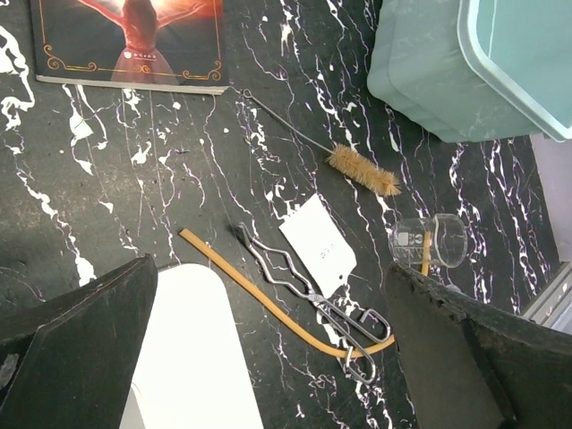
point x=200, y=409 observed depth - 12.3 inches
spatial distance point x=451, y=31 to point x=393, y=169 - 6.7 inches
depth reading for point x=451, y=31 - 13.8 inches
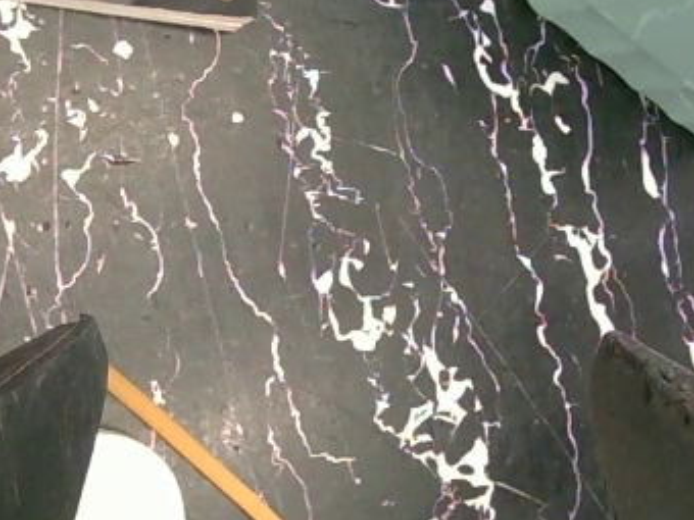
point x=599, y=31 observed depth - 15.3 inches
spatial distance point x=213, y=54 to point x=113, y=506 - 6.5 inches
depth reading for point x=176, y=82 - 12.7 inches
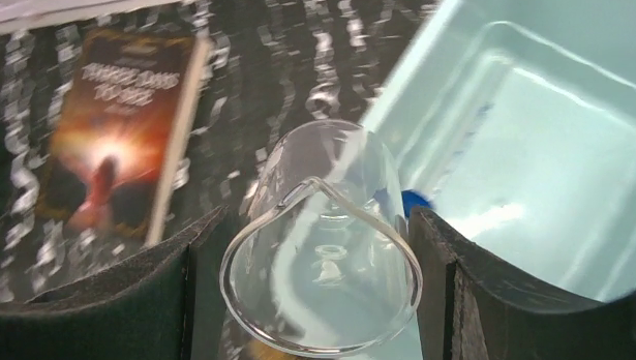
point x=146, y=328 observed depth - 3.0 inches
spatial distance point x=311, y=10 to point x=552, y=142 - 10.2 inches
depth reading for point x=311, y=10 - 17.5 inches
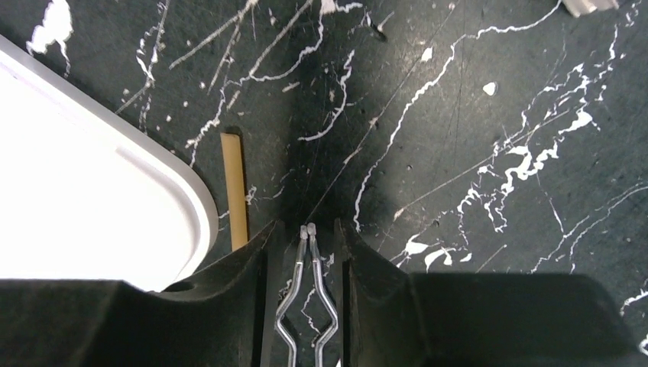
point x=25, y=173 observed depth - 5.6 inches
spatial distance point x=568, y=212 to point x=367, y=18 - 4.5 inches
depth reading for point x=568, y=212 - 5.5 inches
